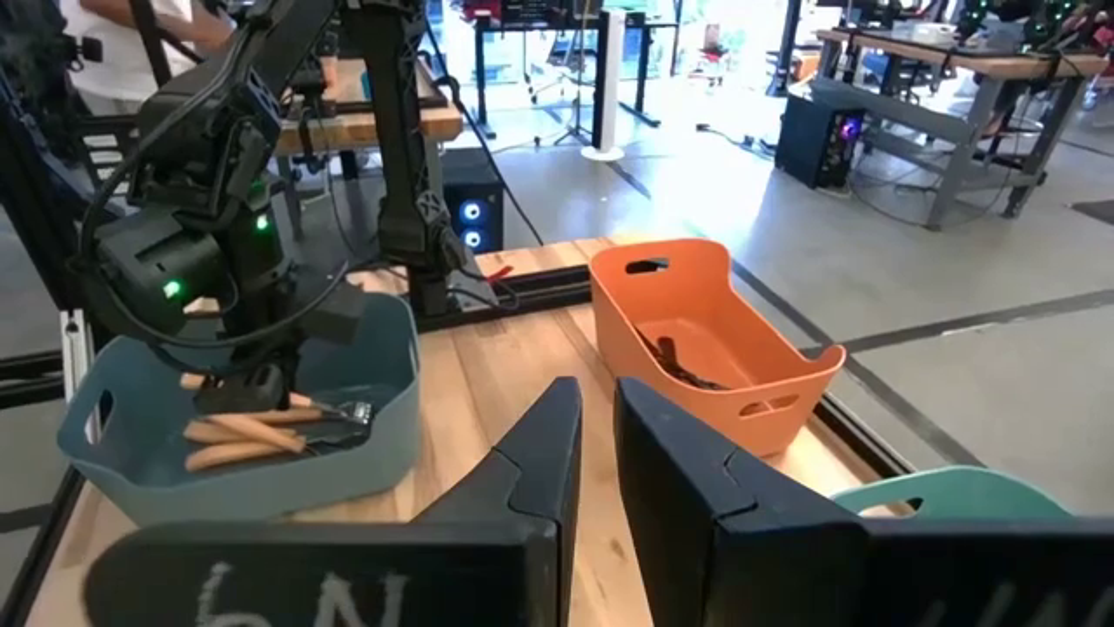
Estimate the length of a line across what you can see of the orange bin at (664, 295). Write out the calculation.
Physical size ≈ 28.7 cm
Edge pixels: (591, 266), (819, 396)
Size in pixels = √((819 - 591)² + (396 - 266)²) = 262 px
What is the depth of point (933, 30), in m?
3.127
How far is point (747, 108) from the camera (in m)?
4.776
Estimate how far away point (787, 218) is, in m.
3.185
